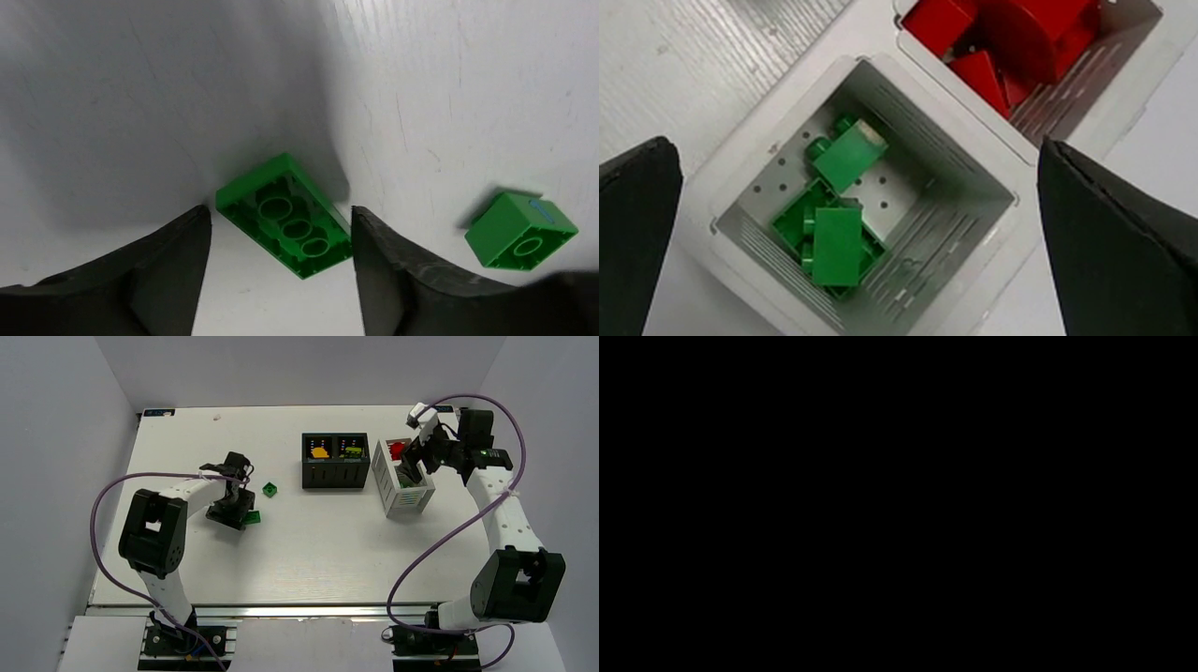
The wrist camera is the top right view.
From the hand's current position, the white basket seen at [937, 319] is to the right.
